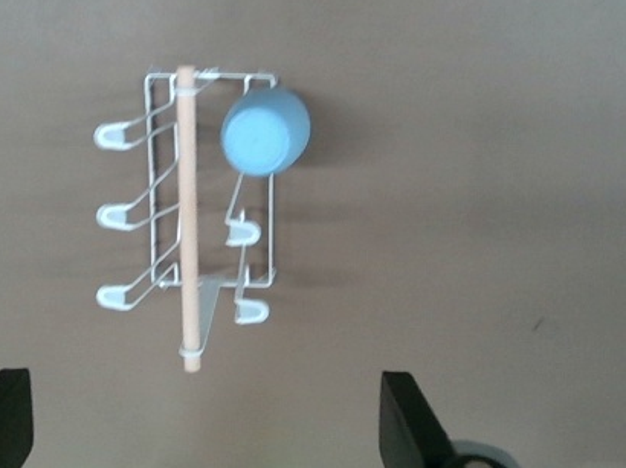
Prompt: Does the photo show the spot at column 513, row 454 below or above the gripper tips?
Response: below

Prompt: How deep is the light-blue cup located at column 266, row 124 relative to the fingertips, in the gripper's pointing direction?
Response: 11.8 in

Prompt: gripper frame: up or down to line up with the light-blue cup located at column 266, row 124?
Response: up

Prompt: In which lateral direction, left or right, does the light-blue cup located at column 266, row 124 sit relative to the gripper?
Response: right

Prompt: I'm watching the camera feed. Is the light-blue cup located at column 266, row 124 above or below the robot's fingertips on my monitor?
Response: above

